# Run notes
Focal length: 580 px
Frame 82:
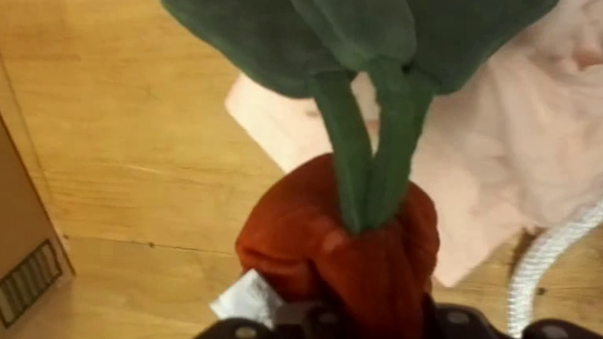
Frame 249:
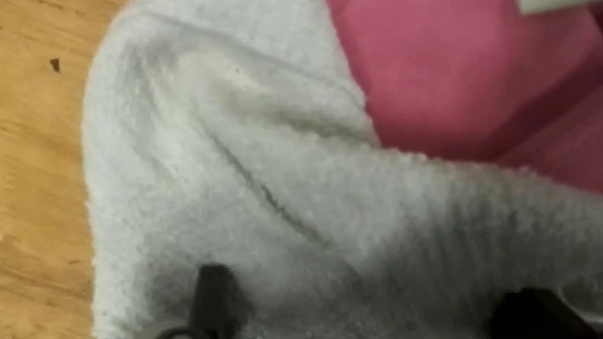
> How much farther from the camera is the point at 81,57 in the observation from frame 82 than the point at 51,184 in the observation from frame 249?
19.6 cm
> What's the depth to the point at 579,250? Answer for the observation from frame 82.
36.3 cm
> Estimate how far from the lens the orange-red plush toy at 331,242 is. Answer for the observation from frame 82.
13.7 cm
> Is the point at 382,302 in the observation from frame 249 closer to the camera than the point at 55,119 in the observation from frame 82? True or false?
true
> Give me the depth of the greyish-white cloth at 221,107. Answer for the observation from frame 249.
14.8 cm
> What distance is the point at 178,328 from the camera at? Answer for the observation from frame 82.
50.2 cm
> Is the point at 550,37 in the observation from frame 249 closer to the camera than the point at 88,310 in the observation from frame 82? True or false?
true
